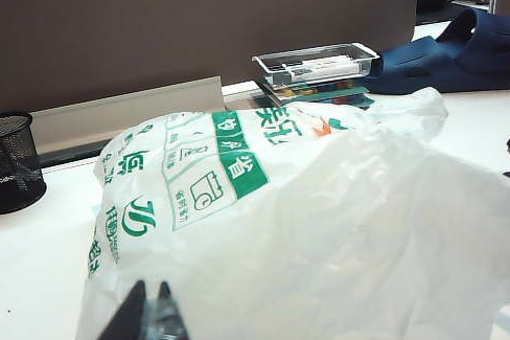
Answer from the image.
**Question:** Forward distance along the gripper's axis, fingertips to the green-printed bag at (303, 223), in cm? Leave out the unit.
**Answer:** 14.2

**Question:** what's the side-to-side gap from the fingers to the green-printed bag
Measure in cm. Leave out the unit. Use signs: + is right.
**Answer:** 6.9

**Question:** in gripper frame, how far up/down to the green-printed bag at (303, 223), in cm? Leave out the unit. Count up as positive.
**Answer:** -10.9

